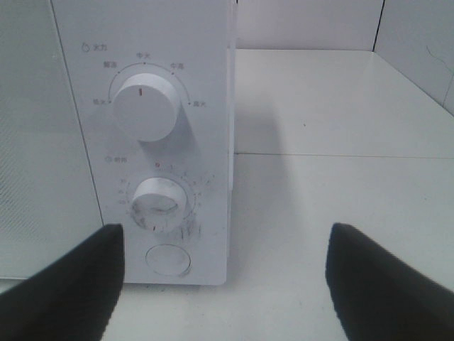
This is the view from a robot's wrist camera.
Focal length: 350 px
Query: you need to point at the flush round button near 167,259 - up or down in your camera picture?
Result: Down.
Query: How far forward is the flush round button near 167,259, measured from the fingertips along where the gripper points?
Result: 0.137 meters.
